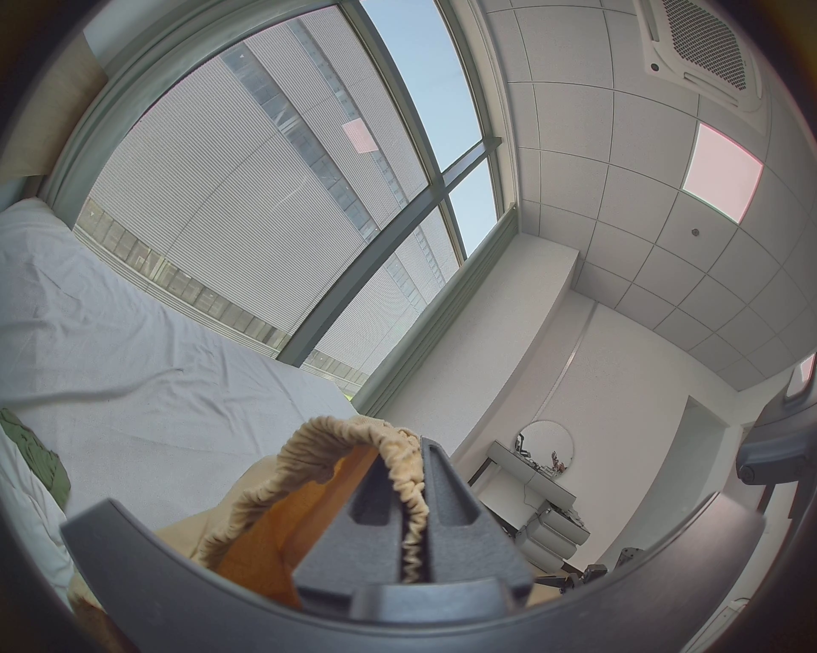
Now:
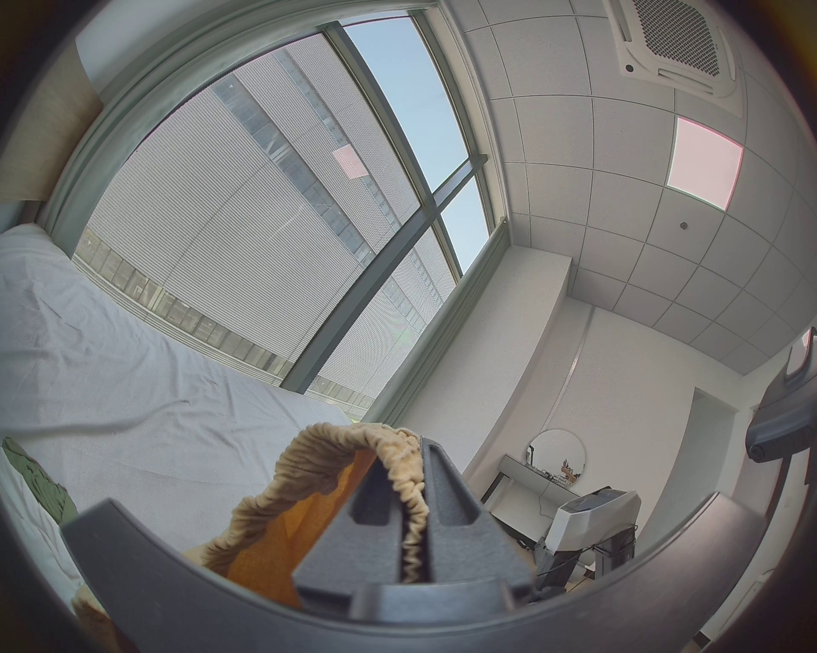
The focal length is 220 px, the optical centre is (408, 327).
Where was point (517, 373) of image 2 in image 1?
[513, 361]
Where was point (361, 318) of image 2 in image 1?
[361, 294]
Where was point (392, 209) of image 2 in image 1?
[401, 186]
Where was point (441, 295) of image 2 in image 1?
[443, 276]
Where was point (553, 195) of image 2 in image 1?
[566, 185]
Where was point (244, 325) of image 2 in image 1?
[242, 297]
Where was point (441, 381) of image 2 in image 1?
[437, 363]
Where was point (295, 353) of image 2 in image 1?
[294, 326]
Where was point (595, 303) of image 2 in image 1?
[598, 299]
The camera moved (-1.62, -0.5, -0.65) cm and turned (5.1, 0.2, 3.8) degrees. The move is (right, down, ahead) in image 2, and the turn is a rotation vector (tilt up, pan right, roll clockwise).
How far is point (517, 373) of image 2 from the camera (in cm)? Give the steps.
Same point in image 1: (513, 361)
Lens distortion: too large to triangulate
Depth ~ 183.7 cm
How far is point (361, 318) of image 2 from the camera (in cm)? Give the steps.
Same point in image 1: (361, 294)
Lens distortion: small
Without the rotation = (361, 294) rotated by (-5.1, -0.2, -3.8) degrees = (359, 317)
Parallax in x = 359 - 361 = -2 px, too small to triangulate
Depth ~ 149.4 cm
